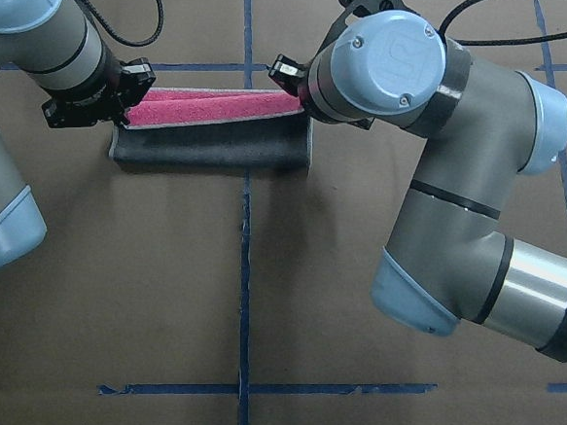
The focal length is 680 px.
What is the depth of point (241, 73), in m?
0.896
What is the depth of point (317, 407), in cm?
74.6
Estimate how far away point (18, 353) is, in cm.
76.6
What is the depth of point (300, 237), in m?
0.819
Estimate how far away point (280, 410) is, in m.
0.743
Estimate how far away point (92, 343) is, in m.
0.772
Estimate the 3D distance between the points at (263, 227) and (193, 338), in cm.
15.3
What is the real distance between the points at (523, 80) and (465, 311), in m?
0.187
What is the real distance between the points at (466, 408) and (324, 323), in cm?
18.0
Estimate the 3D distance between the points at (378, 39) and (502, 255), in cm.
19.2
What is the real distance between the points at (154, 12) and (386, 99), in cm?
51.9
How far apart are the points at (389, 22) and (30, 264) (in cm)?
52.9
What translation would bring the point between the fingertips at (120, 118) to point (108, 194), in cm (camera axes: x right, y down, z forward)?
-1.7, 9.2, 1.5
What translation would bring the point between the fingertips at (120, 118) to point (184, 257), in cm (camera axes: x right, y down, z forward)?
7.8, 16.6, -0.8
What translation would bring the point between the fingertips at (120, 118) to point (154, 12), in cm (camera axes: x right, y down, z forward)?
2.3, -14.9, 11.0
